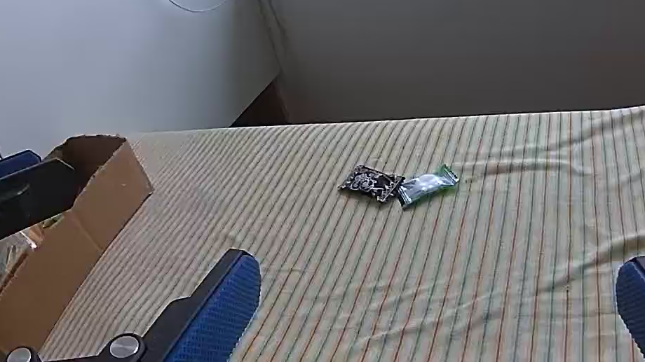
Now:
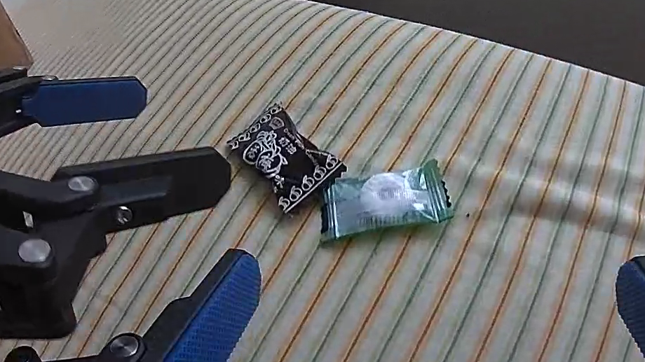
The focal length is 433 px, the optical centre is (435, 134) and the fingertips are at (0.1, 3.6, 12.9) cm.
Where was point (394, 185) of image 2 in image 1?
[430, 177]
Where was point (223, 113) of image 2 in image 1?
[329, 177]
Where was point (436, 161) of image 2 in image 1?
[446, 165]
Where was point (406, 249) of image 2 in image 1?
[442, 199]
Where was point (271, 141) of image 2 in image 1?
[365, 177]
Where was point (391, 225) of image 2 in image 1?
[433, 191]
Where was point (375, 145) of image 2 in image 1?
[414, 168]
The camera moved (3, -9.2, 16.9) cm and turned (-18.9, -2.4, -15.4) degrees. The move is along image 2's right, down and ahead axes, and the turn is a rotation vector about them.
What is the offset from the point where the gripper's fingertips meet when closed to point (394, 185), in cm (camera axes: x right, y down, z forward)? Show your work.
Match in image 1: (430, 177)
Lens distortion: small
With the camera's turn undone = (430, 177) rotated by (18.9, 2.4, 15.4) degrees = (456, 33)
Disparity in y = 33 − 185 = -152 px
Pixels from centre = 33 − 134 = -101 px
Depth = (focal length × move down − pixels from centre × move ahead) / disparity = (433 × (-9.2) − (-101) × 16.9) / (-152) = (-3983.6 − (-1706.9)) / (-152) = -2276.7 / (-152) = 15.0 cm
Right of the camera = (x − centre x) × depth / focal length = (394 − 435) × 15.0 / 433 = -1.4 cm
Down from the camera = (y − centre y) × depth / focal length = (185 − 134) × 15.0 / 433 = 1.8 cm
From the fingertips = (right, down, depth) − fingertips = (-1.4, 1.8, 15.0) − (0.1, 3.6, 12.9) = (-1.5, -1.8, 2.1) cm
Between the fingers? no
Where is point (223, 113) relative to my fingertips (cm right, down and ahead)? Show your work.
Match in image 1: (329, 177)
Lens distortion: too large to triangulate
Estimated depth ≈ 17.8 cm
Right of the camera ≈ -9.5 cm
Down from the camera ≈ -1.0 cm
From the fingertips = (right, down, depth) − fingertips = (-9.5, -1.0, 17.8) − (0.1, 3.6, 12.9) = (-9.6, -4.6, 4.9) cm
Between the fingers? no
